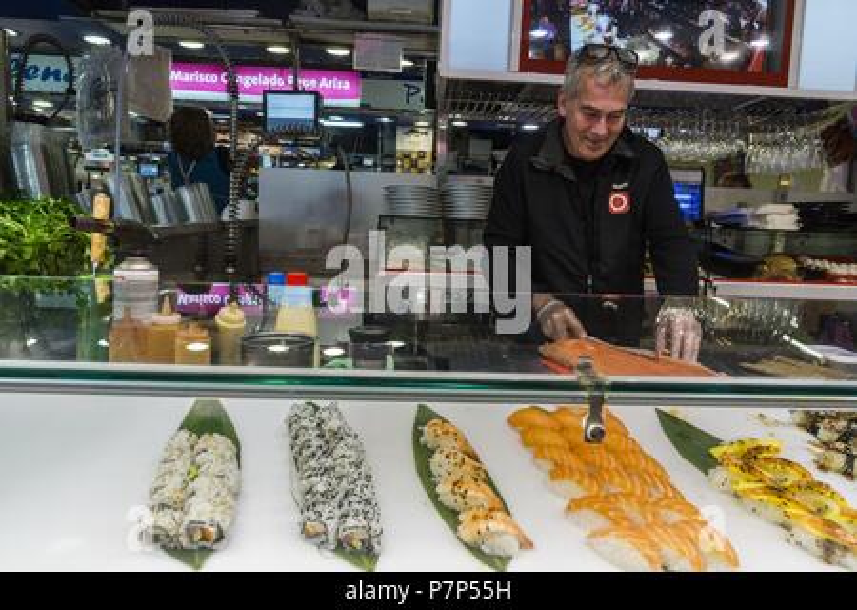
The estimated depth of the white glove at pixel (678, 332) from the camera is 2.40 meters.
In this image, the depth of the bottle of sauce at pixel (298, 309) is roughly 2.40 meters.
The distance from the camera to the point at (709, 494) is 2.23 meters.
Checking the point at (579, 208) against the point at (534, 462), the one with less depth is the point at (534, 462).
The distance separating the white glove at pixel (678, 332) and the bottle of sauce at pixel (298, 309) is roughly 0.76 meters.
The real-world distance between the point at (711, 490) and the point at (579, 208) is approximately 1.24 meters.
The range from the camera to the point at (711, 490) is 2.25 meters.
